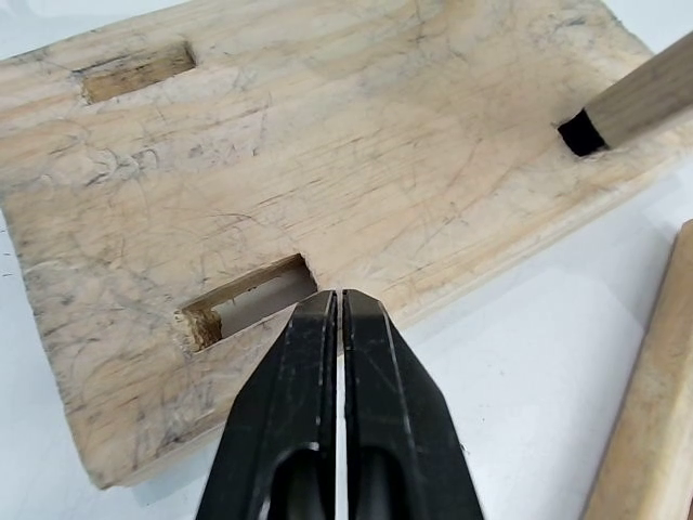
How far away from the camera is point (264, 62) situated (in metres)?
0.14

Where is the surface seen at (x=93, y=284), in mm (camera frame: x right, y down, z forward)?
(-76, 1, 101)

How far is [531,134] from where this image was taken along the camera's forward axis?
0.13m

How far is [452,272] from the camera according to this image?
0.11 metres

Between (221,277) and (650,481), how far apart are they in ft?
0.47

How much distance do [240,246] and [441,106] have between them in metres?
0.10

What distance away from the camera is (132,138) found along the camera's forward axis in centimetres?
12.0

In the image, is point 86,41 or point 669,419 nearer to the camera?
point 669,419

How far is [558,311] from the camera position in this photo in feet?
0.40

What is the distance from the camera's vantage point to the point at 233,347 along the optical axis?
0.10m

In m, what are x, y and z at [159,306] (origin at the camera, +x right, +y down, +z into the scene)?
(-0.056, 0.008, 0.101)

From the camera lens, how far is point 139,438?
8.8 cm

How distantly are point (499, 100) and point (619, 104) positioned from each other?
42 mm

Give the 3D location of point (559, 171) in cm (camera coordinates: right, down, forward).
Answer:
(8.4, -4.2, 12.7)

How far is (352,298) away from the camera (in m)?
0.09

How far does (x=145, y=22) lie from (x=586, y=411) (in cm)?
23.0

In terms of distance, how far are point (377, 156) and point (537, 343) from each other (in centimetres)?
9.1

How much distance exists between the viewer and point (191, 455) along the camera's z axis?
9.8cm

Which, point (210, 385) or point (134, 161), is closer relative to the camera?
point (210, 385)

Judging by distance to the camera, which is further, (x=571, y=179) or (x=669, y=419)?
(x=571, y=179)

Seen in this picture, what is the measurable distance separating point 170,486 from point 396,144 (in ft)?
0.46
